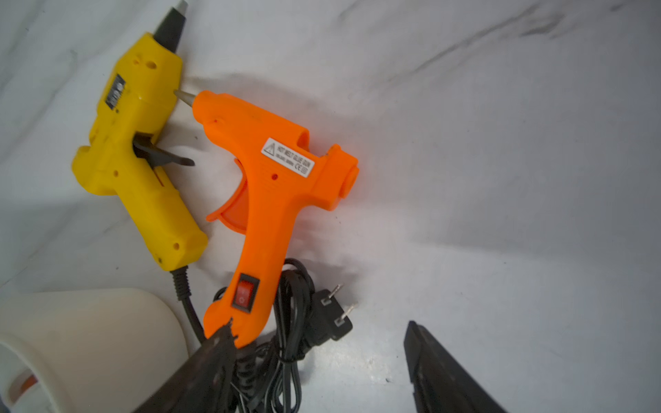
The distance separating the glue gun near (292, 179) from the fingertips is 67 mm.
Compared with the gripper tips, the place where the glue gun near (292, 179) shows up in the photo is higher.
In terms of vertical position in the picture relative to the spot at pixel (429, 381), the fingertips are further up.
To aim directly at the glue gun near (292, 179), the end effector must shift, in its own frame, up.
